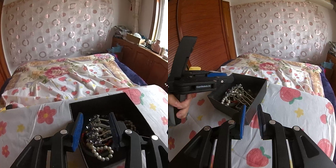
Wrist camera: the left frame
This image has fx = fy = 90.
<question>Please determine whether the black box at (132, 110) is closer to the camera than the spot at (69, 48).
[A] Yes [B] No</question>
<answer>A</answer>
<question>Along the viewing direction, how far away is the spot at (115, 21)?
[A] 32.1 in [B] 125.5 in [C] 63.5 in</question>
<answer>C</answer>
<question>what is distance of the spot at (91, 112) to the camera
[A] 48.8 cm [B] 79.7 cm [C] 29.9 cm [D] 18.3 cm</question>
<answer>D</answer>
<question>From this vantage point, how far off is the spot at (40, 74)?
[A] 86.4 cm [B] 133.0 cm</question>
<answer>A</answer>
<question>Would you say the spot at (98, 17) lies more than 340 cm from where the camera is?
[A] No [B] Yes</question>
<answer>A</answer>
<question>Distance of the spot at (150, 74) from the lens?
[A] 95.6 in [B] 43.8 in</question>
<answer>B</answer>
